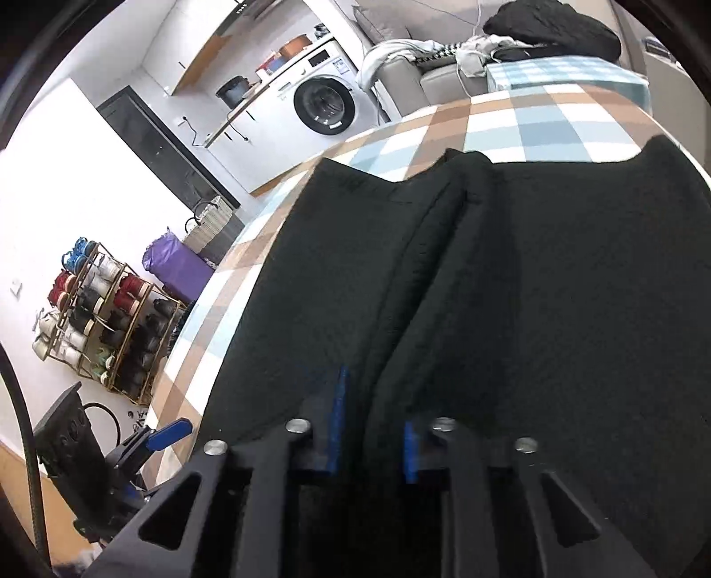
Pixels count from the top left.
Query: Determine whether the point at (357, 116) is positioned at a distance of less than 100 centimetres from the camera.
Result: no
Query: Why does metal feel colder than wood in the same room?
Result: Metal conducts heat away from your skin faster than wood does.
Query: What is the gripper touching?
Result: The gripper appears to be touching the dark fabric spread on the table.
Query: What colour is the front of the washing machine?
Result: The front of the washing machine is white, with a dark round door.
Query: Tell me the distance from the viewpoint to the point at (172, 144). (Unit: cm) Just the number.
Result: 203
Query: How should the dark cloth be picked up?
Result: Pinch a raised fold and lift gently.
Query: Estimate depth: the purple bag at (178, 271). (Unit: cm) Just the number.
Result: 136
